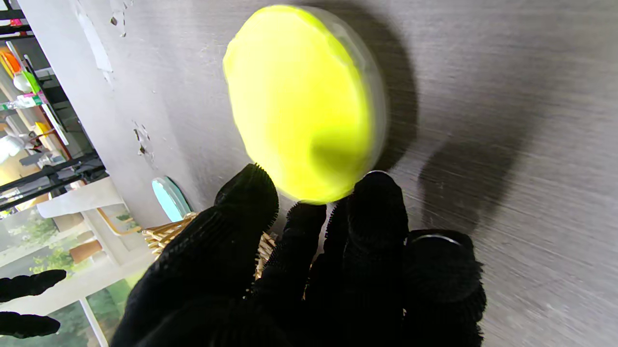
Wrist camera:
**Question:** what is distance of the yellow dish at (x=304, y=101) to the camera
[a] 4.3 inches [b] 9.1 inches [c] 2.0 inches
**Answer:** [a]

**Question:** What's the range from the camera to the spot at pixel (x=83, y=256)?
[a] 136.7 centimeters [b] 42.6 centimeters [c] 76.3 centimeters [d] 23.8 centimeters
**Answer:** [c]

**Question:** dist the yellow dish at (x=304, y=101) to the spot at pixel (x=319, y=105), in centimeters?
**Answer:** 0.8 centimeters

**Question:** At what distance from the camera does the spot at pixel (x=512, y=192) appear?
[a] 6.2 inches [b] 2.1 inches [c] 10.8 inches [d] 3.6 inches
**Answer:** [d]

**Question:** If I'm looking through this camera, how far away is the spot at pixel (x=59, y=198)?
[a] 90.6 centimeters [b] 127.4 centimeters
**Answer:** [a]

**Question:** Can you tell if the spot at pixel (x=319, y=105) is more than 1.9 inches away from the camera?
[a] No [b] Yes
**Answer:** [b]

